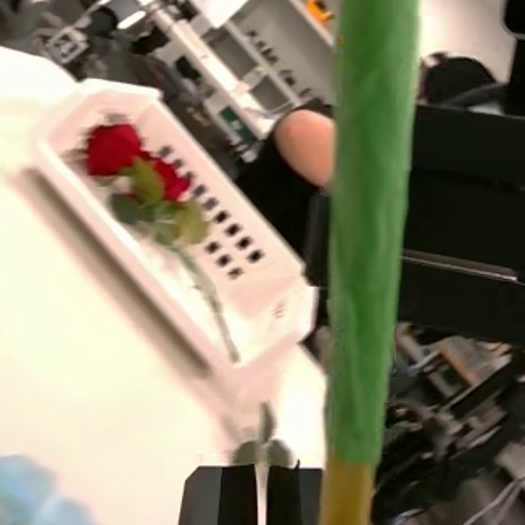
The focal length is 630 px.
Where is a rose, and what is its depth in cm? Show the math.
Location: (107, 150)
Edges: (86, 150), (145, 150)
Span in the image = 145 − 86 = 59 px
Physical span ≈ 7.4 cm
Distance = focal length × physical span ÷ span in the image = 630 × 7.4 ÷ 59 = 79.0 cm
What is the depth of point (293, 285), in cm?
87.9
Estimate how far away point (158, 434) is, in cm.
54.3
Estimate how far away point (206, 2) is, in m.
3.07
